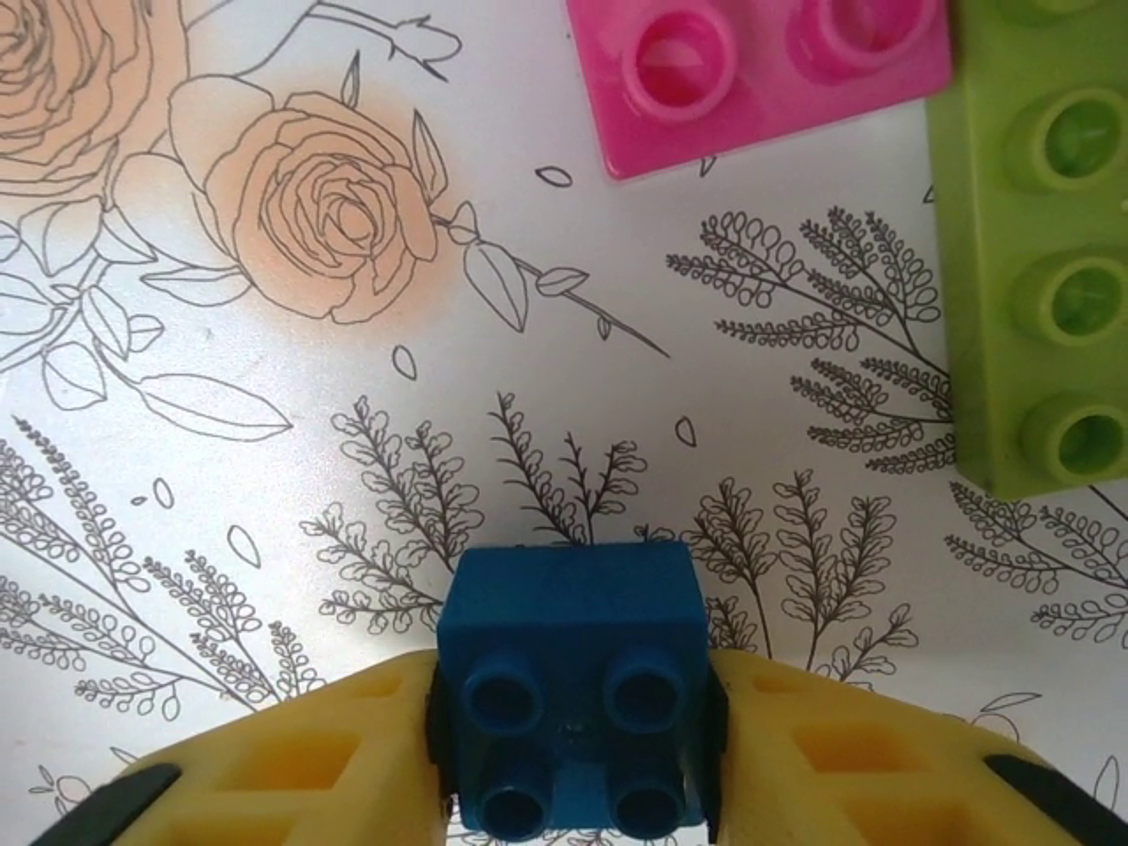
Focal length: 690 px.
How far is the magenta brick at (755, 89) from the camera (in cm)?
7.0
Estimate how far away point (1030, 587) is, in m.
0.10
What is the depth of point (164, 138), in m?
0.08
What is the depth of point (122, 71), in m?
0.08
